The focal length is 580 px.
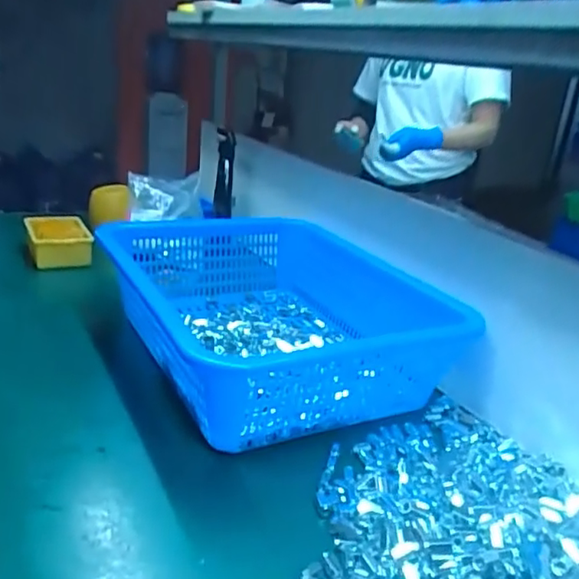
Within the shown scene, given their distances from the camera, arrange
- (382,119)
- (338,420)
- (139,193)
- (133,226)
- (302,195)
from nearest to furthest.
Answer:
(338,420) < (133,226) < (139,193) < (302,195) < (382,119)

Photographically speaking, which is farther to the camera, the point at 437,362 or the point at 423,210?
the point at 423,210

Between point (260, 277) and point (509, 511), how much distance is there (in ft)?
2.062

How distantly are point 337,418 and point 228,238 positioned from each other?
0.403 m

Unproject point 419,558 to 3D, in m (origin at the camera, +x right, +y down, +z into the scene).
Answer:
(0.100, 0.208, 0.446)

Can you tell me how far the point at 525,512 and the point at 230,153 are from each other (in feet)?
2.762

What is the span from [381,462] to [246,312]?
370 millimetres

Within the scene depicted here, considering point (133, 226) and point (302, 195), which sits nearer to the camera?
point (133, 226)

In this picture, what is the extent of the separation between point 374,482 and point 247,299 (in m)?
0.485

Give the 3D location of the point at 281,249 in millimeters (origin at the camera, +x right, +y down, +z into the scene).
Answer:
(-14, -70, 1007)

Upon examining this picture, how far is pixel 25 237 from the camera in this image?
1032mm

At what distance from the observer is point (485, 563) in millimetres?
428

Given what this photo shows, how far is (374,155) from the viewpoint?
1.929 meters

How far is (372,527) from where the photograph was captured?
19.22 inches

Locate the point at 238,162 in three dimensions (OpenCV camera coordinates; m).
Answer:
(-0.101, -0.252, 1.151)

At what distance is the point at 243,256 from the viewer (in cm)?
98.7

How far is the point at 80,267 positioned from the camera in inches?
39.92

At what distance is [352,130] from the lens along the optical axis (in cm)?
170.9

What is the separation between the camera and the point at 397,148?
1.546m

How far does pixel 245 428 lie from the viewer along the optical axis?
0.569 metres

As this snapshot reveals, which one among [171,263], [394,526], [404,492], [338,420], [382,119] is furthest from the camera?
[382,119]

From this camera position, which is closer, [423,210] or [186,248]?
[186,248]

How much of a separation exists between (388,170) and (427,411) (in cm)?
112.4
